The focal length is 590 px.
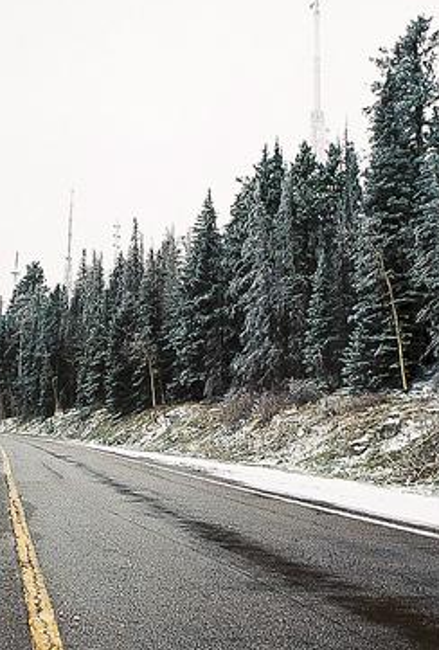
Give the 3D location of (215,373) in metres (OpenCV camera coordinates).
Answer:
(-0.34, 3.26, 39.23)

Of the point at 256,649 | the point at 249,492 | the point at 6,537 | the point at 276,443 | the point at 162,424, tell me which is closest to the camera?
the point at 256,649

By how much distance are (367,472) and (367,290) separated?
15201 mm

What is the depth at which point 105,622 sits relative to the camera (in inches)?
143

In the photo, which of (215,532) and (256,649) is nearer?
(256,649)

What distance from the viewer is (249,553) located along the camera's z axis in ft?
19.0

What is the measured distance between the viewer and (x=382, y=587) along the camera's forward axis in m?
4.70

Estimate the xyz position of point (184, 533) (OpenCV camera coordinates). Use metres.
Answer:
(-0.41, 2.40, 6.72)

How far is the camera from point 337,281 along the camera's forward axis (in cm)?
3216

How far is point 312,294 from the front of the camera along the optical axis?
112 feet

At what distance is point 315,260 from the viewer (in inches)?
1511

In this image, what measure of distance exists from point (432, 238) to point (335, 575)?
24141mm

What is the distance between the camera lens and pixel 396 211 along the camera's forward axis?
29.2 meters

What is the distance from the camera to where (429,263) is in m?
26.4

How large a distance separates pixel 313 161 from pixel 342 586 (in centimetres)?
4526

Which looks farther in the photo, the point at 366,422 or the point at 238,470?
the point at 366,422

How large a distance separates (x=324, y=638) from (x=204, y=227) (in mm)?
40138

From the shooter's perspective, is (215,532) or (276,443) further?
(276,443)

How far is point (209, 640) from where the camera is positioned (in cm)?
337

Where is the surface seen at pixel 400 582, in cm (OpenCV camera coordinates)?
(149, 213, 492)

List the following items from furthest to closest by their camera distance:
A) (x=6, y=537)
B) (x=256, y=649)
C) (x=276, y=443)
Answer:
1. (x=276, y=443)
2. (x=6, y=537)
3. (x=256, y=649)

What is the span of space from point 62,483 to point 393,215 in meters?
22.2

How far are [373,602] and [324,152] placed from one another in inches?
2243
